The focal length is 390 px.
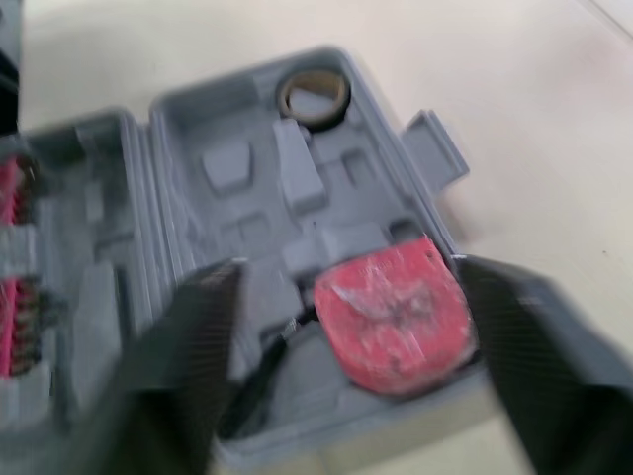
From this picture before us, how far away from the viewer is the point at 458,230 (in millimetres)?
190

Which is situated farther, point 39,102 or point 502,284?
point 39,102

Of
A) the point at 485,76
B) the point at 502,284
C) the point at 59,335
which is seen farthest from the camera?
the point at 485,76

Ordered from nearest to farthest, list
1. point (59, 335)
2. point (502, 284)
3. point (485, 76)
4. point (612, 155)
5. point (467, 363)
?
point (502, 284)
point (467, 363)
point (59, 335)
point (612, 155)
point (485, 76)

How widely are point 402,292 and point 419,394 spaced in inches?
1.56

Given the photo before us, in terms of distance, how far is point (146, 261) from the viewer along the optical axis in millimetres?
180

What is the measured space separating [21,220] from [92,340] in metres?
0.09

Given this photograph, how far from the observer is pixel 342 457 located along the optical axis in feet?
0.49

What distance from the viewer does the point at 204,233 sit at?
0.646 feet

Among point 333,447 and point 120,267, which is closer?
point 333,447

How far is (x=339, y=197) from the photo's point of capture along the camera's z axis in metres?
0.20

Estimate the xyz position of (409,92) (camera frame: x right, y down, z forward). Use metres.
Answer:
(0.055, -0.087, 0.233)

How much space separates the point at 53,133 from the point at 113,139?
0.105 feet

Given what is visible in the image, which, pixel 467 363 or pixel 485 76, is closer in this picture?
pixel 467 363

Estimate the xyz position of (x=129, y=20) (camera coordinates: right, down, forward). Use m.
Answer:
(-0.143, -0.163, 0.291)

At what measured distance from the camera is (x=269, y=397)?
0.16m

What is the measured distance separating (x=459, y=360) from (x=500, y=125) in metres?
0.14

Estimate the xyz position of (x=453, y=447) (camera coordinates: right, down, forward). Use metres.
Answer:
(0.052, 0.081, 0.148)

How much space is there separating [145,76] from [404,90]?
0.17 metres

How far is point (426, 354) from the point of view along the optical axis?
14.8 cm

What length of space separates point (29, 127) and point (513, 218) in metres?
0.30

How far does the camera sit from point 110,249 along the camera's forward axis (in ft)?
0.64

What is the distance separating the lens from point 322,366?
6.49 inches
